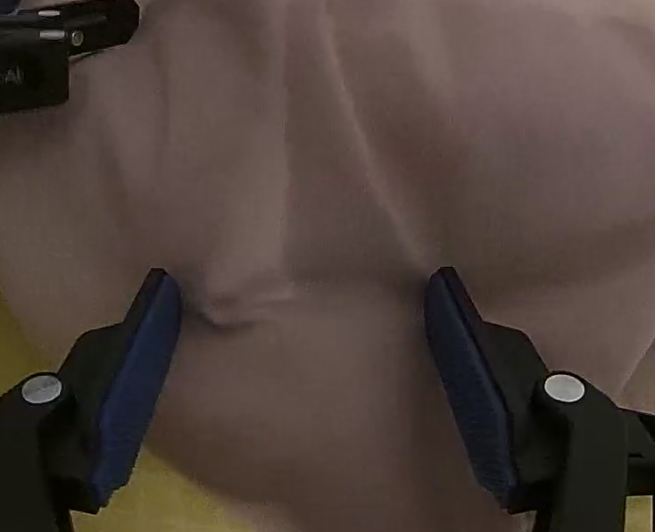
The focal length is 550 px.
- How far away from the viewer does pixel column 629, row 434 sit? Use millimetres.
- Somewhere near 75 mm.
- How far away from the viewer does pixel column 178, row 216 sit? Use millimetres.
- Somewhere near 138 mm.
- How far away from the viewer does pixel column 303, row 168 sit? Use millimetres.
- Somewhere near 135 mm.
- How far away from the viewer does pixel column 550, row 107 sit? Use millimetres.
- Somewhere near 124 mm.
